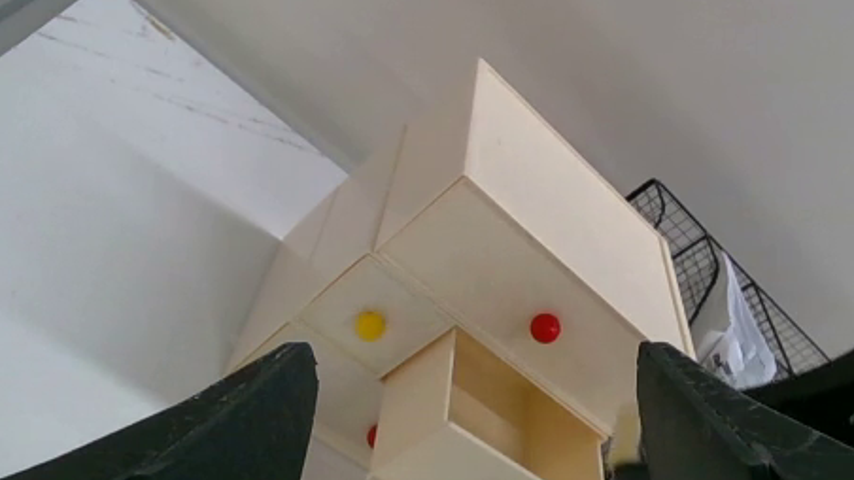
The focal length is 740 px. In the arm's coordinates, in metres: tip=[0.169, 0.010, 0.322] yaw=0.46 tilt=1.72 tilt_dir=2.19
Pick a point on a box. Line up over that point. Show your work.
Box: pixel (533, 210)
Spot straight below the gripper: below the image
Offset right in the image ≈ 0.122 m
Offset up in the image ≈ 0.274 m
Image right, in the arm's axes = (cos(yaw), sin(yaw)) = (cos(0.46), sin(0.46)) = (0.896, 0.444)
Image up, in the arm's axes = (-sin(yaw), cos(yaw)) = (-0.444, 0.896)
Move = offset right · image right + offset up · image up = 0.122 · (0.896, 0.444) + 0.274 · (-0.444, 0.896) = (-0.012, 0.300) m
Target = tip + move = (0.169, 0.010) + (-0.012, 0.300) = (0.157, 0.310) m
Distance to move = √((-0.012)² + 0.300²) = 0.300 m
Lined up to begin with (within 0.02 m)? 0.300 ≥ 0.02, so no
